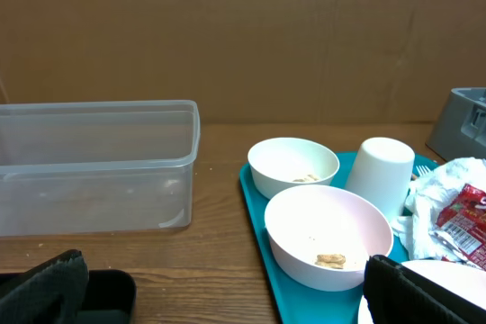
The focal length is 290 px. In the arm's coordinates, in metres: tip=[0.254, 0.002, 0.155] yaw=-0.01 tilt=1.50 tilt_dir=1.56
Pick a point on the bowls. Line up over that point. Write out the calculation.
Bowls: pixel (293, 166)
Where the gripper would land: below the image
Gap right in the image ≈ 0.103 m
Gap up in the image ≈ 0.310 m
Image right, in the arm's axes = (cos(yaw), sin(yaw)) = (cos(-0.01), sin(-0.01)) = (1.000, -0.010)
Image up, in the arm's axes = (-sin(yaw), cos(yaw)) = (0.010, 1.000)
Move = gap right × image right + gap up × image up = 0.103 × (1.000, -0.010) + 0.310 × (0.010, 1.000) = (0.106, 0.309) m
Target = tip + move = (0.254, 0.002) + (0.106, 0.309) = (0.360, 0.311) m
Length of the move = √(0.106² + 0.309²) = 0.327 m
Lined up already (within 0.02 m)? 0.327 ≥ 0.02, so no
